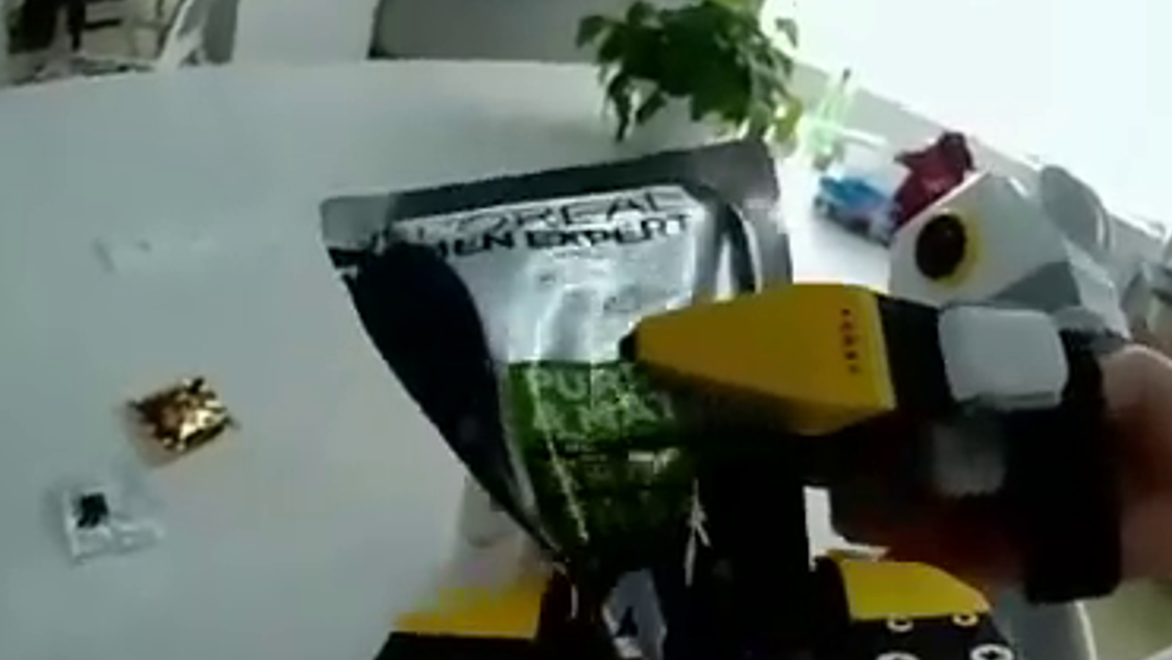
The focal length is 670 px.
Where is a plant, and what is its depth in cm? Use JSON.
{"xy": [690, 55], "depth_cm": 103.0}
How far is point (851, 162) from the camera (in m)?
1.223
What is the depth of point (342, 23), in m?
2.777
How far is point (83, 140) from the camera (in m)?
0.601
